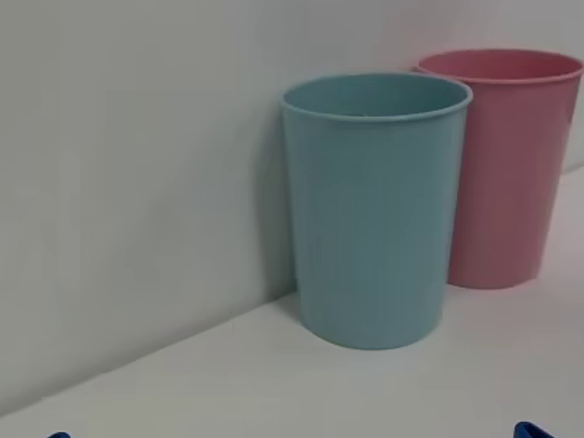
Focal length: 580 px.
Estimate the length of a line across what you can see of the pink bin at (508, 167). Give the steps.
Real size ≈ 26.6 cm
Opposite edges: (499, 49), (499, 288)
Size in the image = 288 - 49 = 239 px
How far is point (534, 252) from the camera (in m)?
0.629
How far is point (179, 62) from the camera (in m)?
0.477
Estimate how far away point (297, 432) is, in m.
0.469
